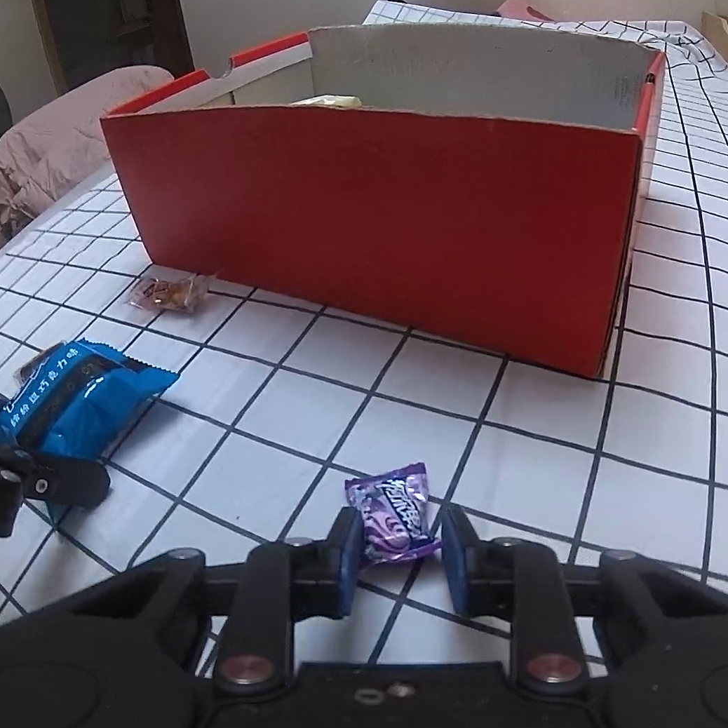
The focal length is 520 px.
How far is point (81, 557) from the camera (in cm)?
17.2
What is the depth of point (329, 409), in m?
0.216
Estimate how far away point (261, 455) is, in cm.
20.2
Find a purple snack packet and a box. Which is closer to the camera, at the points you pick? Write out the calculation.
Purple snack packet: pixel (392, 500), depth: about 15.5 cm
Box: pixel (470, 205), depth: about 17.6 cm
Depths: 15.5 < 17.6
Closer to the camera: purple snack packet
